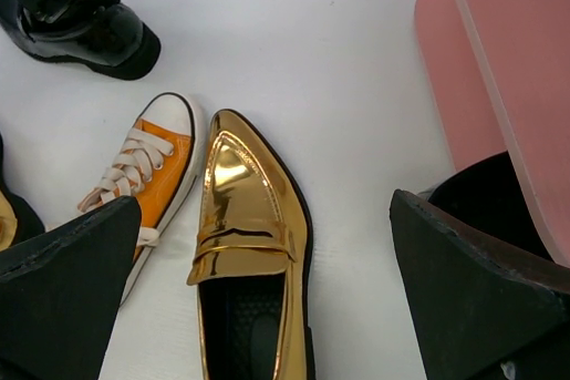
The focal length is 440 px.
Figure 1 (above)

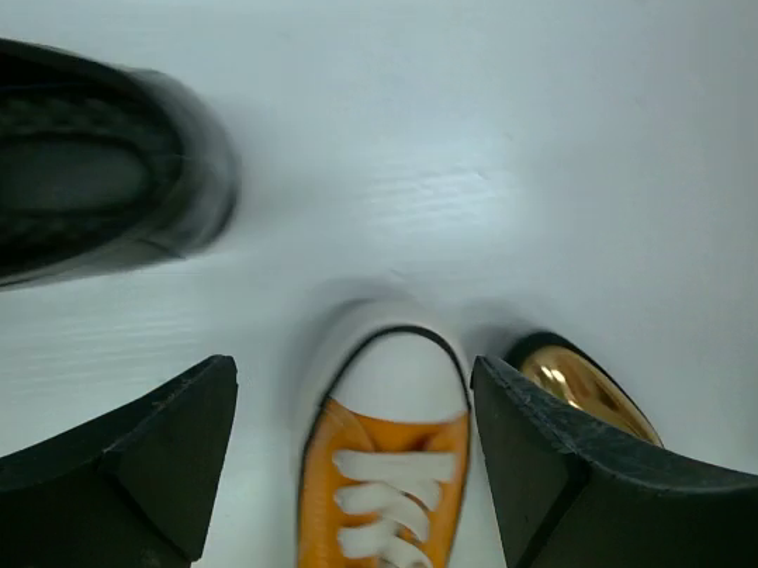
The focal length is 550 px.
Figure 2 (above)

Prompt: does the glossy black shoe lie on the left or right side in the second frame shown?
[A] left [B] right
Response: A

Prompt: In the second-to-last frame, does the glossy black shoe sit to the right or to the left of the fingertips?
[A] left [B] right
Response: A

